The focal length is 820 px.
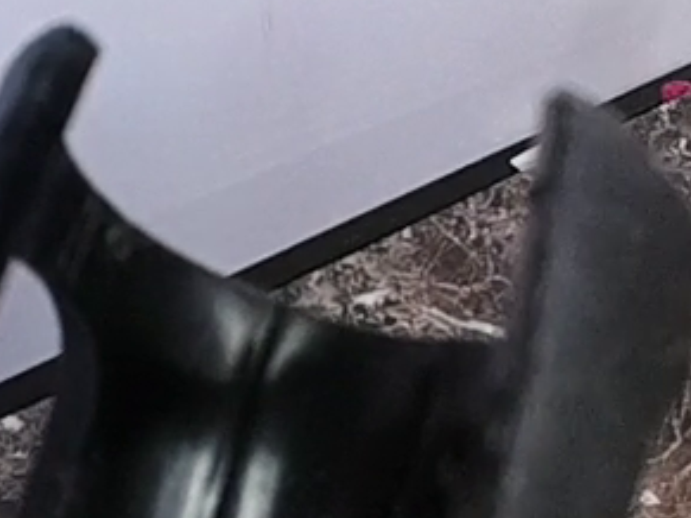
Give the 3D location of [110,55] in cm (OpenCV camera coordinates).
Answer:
(-8.5, -7.5, 28.6)

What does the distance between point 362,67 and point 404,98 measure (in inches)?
1.34

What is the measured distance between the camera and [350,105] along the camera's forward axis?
14.38 inches

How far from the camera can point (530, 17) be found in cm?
39.6

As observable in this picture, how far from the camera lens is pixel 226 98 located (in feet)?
1.071

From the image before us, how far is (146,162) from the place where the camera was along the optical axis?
12.73 inches

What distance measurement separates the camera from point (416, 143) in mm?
404

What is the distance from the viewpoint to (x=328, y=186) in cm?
38.8

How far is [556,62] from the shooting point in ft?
1.401

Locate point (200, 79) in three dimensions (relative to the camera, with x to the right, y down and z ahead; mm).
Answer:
(-56, -71, 314)

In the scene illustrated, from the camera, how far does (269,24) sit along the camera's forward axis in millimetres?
316

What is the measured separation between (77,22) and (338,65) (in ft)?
0.393

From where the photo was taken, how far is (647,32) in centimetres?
45.6

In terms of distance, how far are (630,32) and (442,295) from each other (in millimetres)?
214

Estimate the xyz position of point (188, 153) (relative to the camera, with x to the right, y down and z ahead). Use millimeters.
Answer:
(-64, -44, 332)
